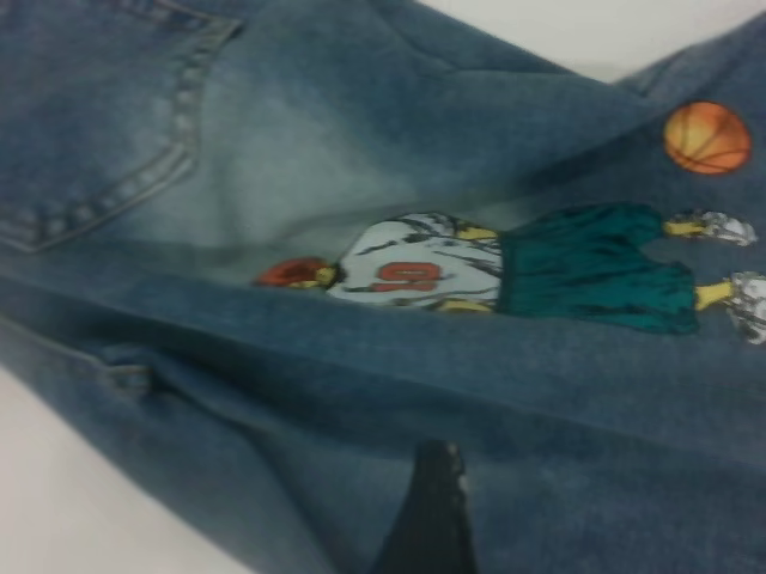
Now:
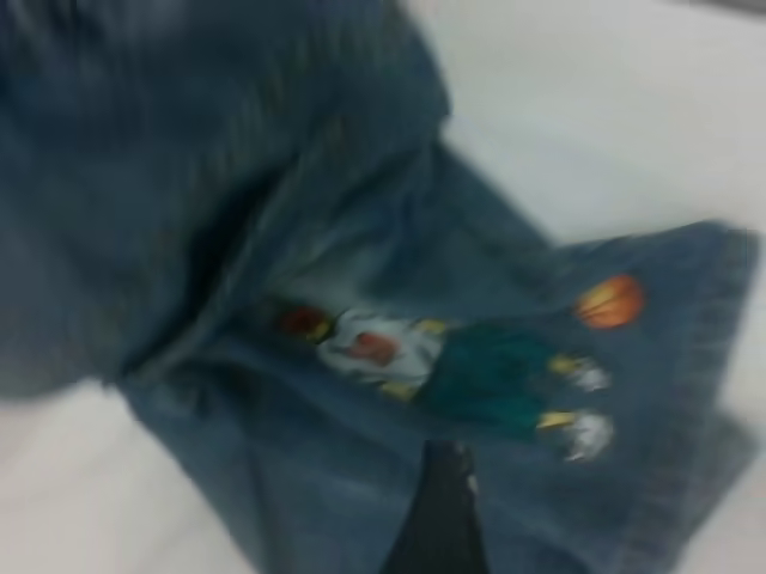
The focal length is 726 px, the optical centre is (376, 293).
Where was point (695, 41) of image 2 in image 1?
out of view
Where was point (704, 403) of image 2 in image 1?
out of view
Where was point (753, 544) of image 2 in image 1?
out of view
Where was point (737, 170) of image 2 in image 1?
out of view
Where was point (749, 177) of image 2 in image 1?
out of view
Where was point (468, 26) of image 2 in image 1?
out of view
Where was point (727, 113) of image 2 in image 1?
out of view
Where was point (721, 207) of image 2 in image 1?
out of view
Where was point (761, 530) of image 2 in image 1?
out of view
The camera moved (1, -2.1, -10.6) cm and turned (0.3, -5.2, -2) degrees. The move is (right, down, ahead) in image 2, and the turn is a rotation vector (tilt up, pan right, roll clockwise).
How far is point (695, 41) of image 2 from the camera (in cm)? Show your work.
In image 1: out of view, so can't triangulate
Depth by eye ≈ 38.7 cm
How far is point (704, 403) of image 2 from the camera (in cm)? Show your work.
In image 1: out of view, so can't triangulate
Depth by eye ≈ 34.6 cm
